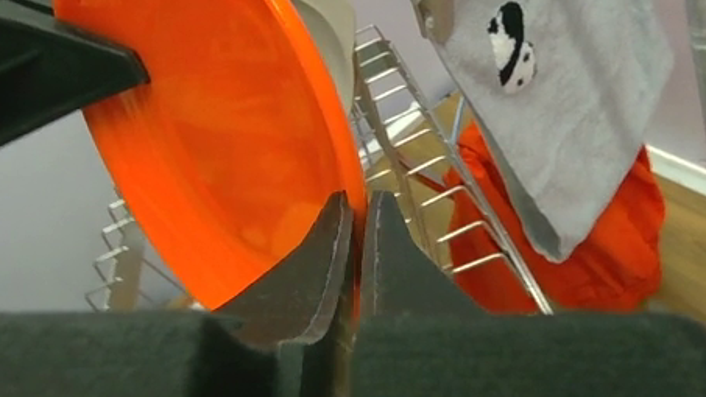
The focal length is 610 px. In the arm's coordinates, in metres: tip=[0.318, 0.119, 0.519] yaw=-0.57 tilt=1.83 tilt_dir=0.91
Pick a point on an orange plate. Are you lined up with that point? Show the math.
Orange plate: at (226, 153)
Spot straight below the gripper: (364, 205)
Offset right in the image ≈ -0.054 m
Offset up in the image ≈ 0.053 m
Image right, in the arm's axes = (cos(yaw), sin(yaw)) = (cos(-0.57), sin(-0.57)) = (0.842, -0.540)
Image up, in the arm's axes = (-sin(yaw), cos(yaw)) = (0.540, 0.842)
Move = offset right · image right + offset up · image up = -0.054 · (0.842, -0.540) + 0.053 · (0.540, 0.842) = (-0.017, 0.074) m
Goal = tip + move = (0.318, 0.119) + (-0.017, 0.074) = (0.301, 0.193) m
Distance to move = √((-0.017)² + 0.074²) = 0.076 m
Lined up (within 0.02 m)? 0.076 ≥ 0.02, so no
